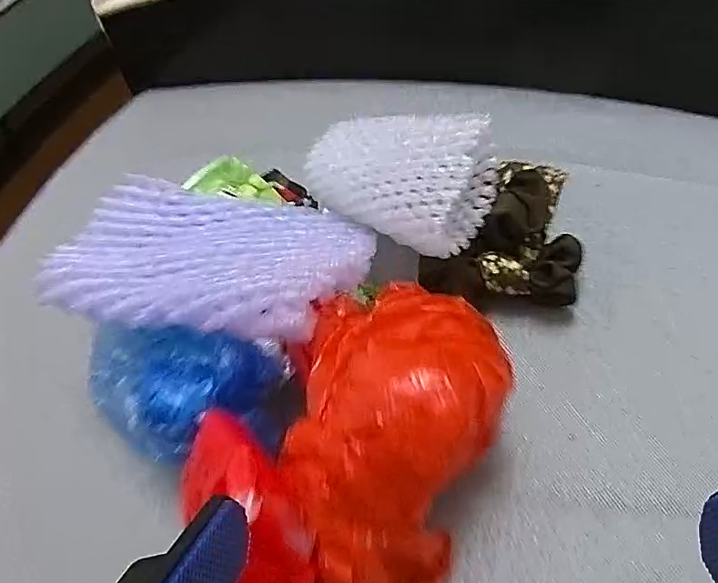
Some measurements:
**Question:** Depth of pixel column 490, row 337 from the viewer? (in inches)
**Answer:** 6.4 in

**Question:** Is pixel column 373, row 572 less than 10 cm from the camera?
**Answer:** no

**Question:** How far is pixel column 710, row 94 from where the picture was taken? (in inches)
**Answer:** 11.4 in

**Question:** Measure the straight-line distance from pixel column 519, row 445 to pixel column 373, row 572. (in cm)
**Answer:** 8.1 cm

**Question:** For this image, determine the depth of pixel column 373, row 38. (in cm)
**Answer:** 36.7 cm

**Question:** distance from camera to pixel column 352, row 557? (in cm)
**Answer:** 14.5 cm

